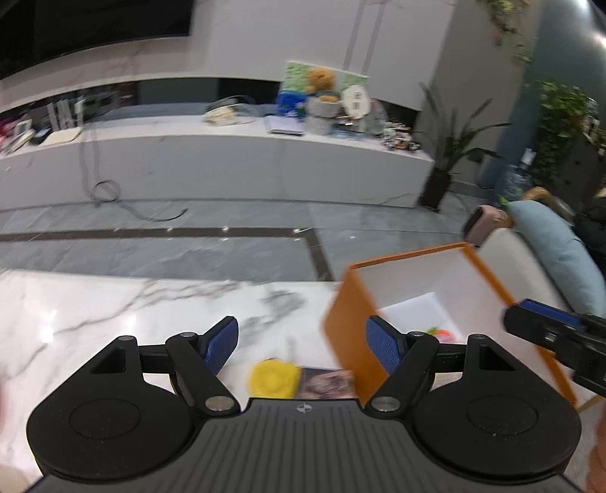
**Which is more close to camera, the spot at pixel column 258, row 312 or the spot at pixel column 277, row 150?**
The spot at pixel column 258, row 312 sits closer.

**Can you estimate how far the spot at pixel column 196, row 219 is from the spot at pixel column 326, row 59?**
I get 928 millimeters.

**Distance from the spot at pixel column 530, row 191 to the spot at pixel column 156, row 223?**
1363 millimeters

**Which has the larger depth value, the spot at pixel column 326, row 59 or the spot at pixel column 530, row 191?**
The spot at pixel column 326, row 59 lies farther out.

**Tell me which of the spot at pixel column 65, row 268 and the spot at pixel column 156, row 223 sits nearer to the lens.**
The spot at pixel column 65, row 268, by the look of it.

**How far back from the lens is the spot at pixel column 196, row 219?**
That's 1089 millimeters.

